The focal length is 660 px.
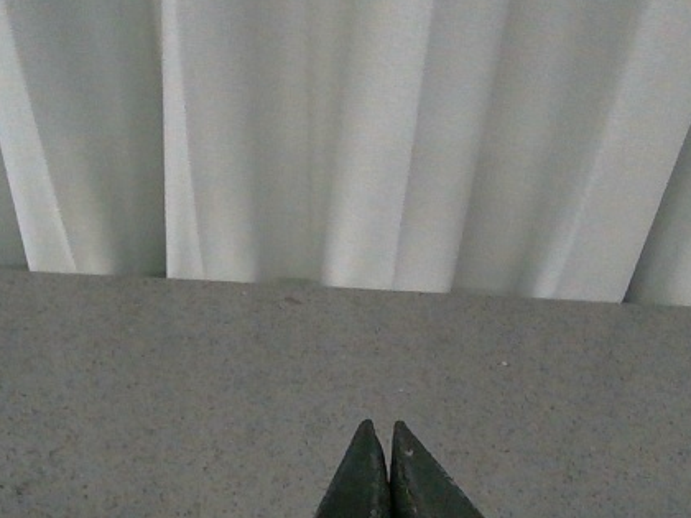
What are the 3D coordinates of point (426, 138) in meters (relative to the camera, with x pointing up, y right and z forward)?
(0.095, 0.065, 0.538)

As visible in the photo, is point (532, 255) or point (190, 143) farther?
point (532, 255)

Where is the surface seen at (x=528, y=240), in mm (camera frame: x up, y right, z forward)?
(16, 167, 611)

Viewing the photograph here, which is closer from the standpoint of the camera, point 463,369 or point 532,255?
point 463,369

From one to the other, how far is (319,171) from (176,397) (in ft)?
0.751

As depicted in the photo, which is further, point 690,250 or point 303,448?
point 690,250

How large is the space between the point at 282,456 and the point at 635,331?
34.6cm

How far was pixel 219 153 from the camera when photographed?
1.771 ft

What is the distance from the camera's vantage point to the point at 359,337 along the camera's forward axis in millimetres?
557

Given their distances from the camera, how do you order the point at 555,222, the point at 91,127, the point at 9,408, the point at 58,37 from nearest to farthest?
1. the point at 9,408
2. the point at 58,37
3. the point at 91,127
4. the point at 555,222

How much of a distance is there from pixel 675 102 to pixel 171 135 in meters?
0.389

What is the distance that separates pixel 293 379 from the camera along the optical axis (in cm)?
50.6

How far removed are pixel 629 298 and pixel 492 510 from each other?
33.3cm

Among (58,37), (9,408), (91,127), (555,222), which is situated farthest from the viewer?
(555,222)

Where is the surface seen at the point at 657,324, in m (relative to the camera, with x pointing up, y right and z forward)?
(-0.060, 0.281, 0.602)

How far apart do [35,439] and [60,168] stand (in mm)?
229

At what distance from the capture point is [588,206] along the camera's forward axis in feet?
1.850

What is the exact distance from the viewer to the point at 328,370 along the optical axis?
1.696ft

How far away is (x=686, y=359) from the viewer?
56.0cm

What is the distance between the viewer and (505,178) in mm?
576

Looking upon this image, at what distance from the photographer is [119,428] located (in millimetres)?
447

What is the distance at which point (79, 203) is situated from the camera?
1.860 ft

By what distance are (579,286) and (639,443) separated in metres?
0.182
